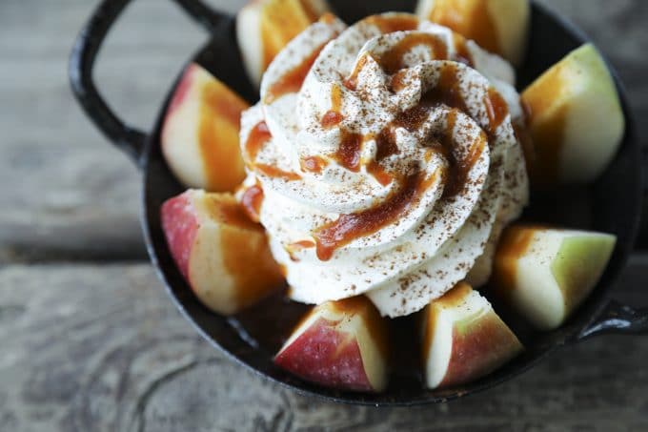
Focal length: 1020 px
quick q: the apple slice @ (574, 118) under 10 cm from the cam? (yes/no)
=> No.
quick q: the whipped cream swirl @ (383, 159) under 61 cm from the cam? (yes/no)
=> Yes.
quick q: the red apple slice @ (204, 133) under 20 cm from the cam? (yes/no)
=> No.
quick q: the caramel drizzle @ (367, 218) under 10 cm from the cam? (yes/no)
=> No.
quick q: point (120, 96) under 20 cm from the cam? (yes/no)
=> No.
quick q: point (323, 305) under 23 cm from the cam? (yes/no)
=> No.
